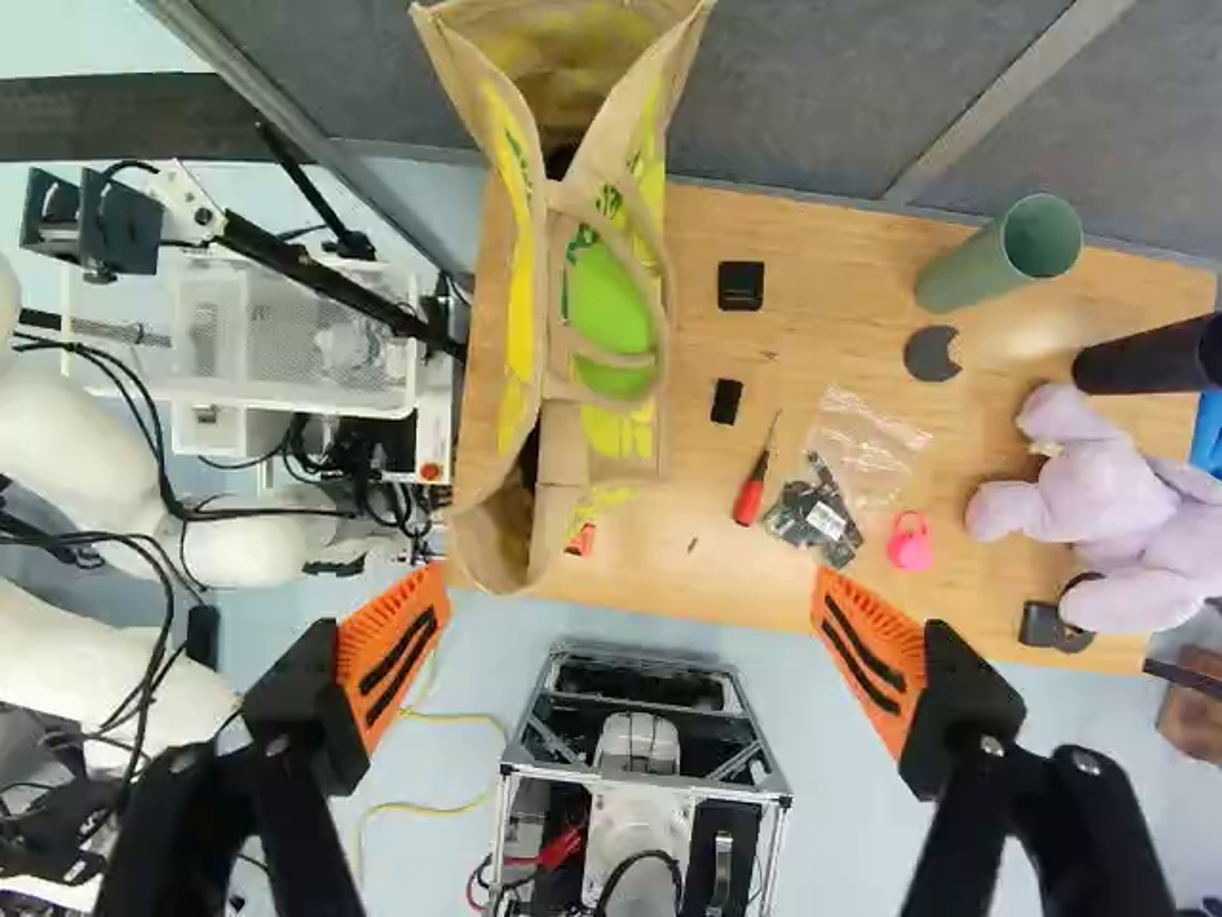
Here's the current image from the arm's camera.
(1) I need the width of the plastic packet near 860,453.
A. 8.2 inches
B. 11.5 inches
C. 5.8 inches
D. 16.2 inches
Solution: C. 5.8 inches
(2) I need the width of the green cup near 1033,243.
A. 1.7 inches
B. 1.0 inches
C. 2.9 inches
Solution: C. 2.9 inches
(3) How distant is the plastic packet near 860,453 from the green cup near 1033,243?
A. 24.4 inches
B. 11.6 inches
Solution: B. 11.6 inches
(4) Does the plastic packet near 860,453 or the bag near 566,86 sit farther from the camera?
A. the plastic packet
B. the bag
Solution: A. the plastic packet
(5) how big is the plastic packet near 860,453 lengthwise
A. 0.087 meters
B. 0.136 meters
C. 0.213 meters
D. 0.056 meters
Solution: C. 0.213 meters
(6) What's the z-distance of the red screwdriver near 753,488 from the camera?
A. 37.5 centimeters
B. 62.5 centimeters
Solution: B. 62.5 centimeters
